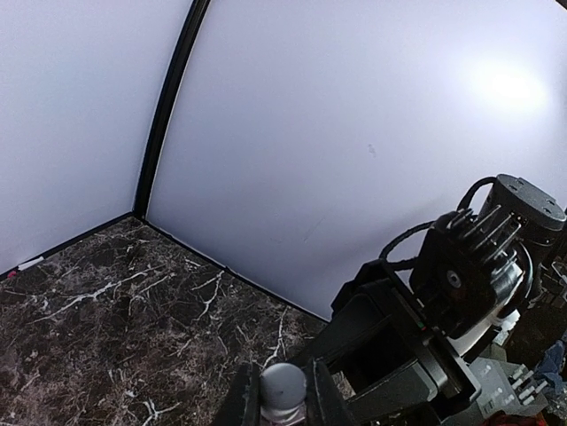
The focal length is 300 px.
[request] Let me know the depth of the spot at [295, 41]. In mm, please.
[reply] About 590 mm.
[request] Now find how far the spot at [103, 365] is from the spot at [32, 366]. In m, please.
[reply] About 0.116 m.
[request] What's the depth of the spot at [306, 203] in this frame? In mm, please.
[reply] About 689 mm.
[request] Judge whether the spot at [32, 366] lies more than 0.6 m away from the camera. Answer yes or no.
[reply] No.
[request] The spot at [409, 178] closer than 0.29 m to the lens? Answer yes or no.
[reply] No.
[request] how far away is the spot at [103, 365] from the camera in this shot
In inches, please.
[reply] About 14.9 in.
